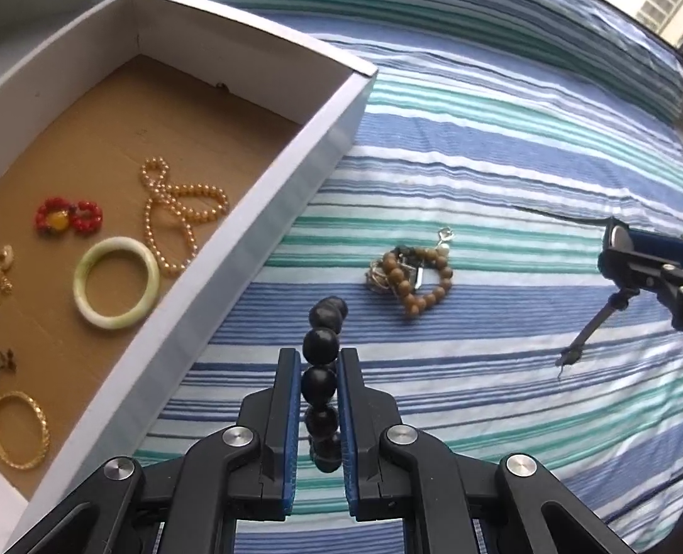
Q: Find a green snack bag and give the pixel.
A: I don't see any green snack bag in this image.
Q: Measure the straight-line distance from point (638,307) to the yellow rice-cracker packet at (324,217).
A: This image doesn't seem to have a yellow rice-cracker packet in it.
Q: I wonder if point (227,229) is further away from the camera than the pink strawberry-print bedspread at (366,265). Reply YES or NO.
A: This image doesn't seem to have a pink strawberry-print bedspread in it.
